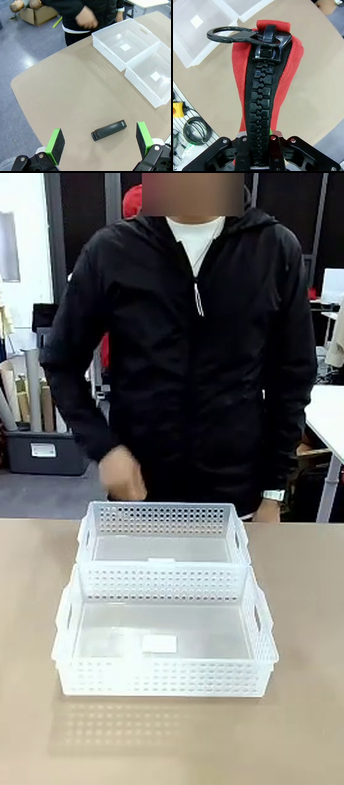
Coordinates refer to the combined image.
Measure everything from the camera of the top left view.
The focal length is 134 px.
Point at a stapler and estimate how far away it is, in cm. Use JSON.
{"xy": [109, 129], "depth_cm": 41.3}
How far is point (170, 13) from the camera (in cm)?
247.7
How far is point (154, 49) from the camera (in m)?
0.601
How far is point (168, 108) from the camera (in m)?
0.503
